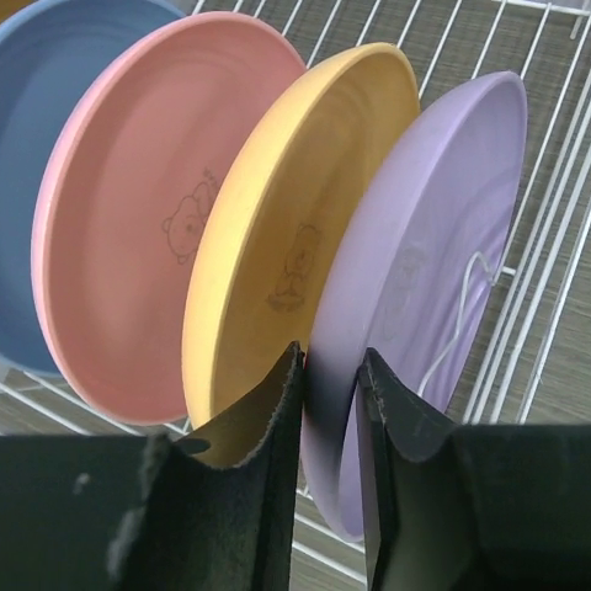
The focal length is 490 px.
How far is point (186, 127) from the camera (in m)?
0.207
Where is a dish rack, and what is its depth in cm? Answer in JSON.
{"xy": [500, 33], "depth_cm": 35.1}
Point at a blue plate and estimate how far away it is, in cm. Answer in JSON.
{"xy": [16, 91], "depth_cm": 18.5}
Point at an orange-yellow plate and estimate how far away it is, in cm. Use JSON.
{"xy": [334, 111], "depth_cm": 19.0}
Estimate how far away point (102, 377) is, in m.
0.193
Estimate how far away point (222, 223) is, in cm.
14.4
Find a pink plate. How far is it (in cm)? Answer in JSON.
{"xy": [150, 142], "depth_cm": 19.1}
